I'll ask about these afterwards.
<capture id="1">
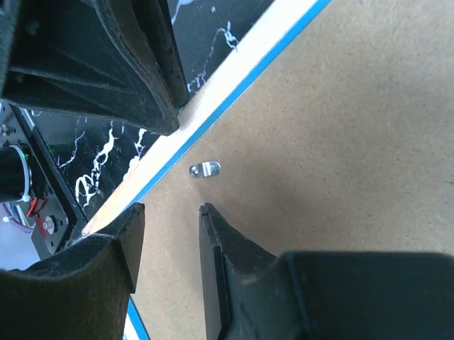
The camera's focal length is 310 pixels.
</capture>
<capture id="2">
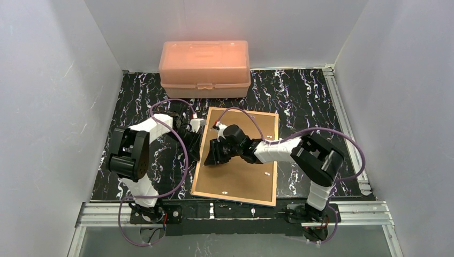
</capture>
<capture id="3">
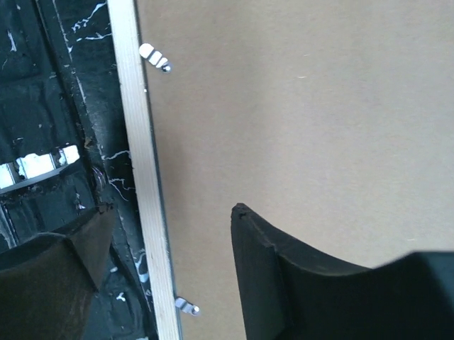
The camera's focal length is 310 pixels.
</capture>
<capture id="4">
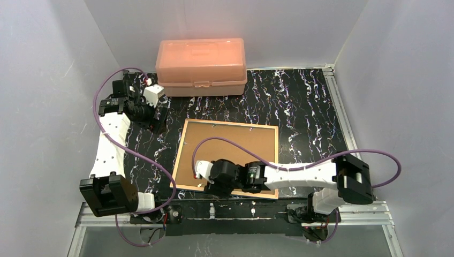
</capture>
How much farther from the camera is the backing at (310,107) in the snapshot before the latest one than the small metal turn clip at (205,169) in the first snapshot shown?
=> 51 mm
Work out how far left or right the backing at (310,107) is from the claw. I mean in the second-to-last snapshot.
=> Right by 98 mm
